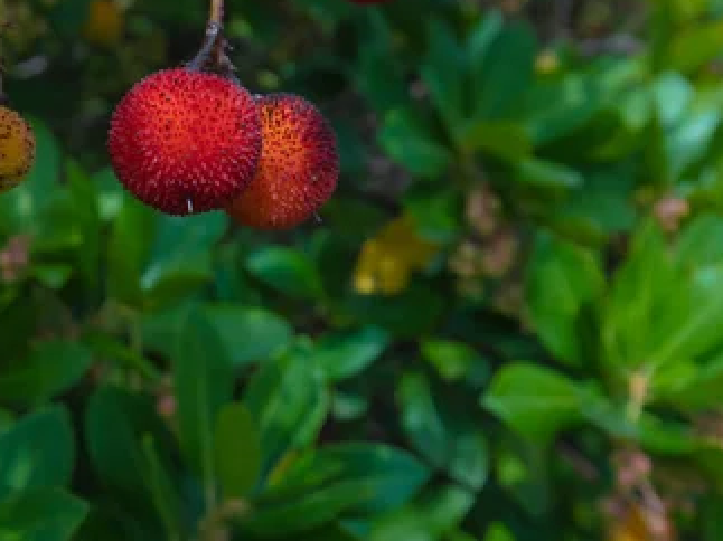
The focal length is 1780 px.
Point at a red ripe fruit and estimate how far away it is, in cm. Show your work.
Pixel: (184, 141)
Edges: (108, 150), (260, 133)
Span in the image = √((260 - 108)² + (150 - 133)²) = 153 px
Actual span ≈ 2.0 cm
Depth = focal length × actual span / span in the image = 1780 × 2.0 / 153 = 23.3 cm
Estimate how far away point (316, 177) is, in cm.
24.2
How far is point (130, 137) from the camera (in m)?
0.231
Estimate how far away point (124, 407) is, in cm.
32.1
